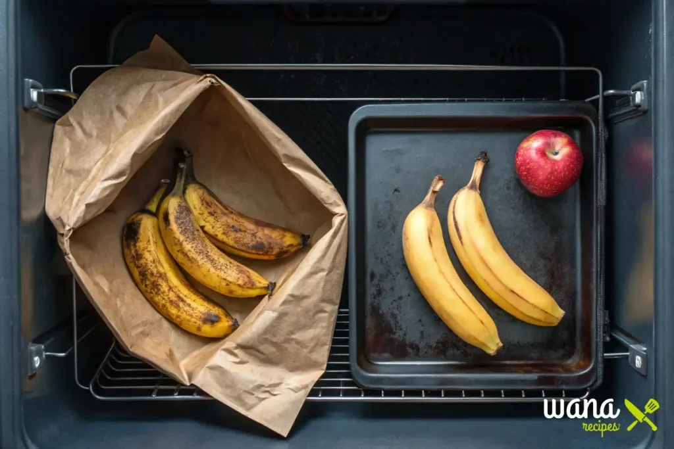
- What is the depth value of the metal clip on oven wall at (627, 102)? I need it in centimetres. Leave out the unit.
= 75.7
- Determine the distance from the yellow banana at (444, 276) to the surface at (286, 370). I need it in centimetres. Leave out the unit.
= 20.4
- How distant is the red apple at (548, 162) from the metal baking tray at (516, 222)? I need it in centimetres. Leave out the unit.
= 8.6
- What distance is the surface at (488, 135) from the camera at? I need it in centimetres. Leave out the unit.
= 82.5
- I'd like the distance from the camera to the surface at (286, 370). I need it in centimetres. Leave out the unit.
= 75.7
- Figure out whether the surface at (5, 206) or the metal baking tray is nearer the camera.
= surface at (5, 206)
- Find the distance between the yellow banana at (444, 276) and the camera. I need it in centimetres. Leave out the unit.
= 78.2
